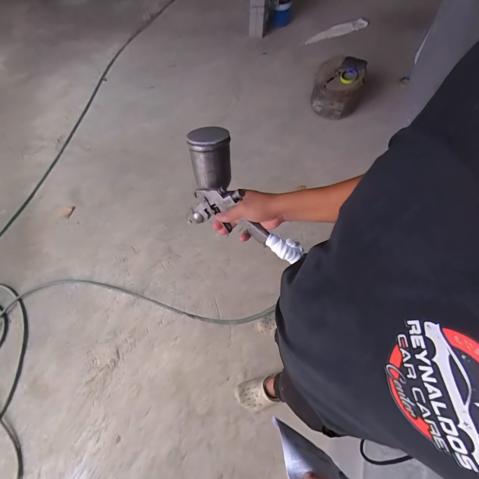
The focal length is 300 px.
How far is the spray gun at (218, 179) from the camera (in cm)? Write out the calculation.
Edge pixels: (203, 127), (290, 264)
True span ≈ 31.1 cm
Span in pixels = √((290 - 203)² + (264 - 127)²) = 162 px
Distance = focal length × true span / span in pixels = 300 × 31.1 / 162 = 57.6 cm
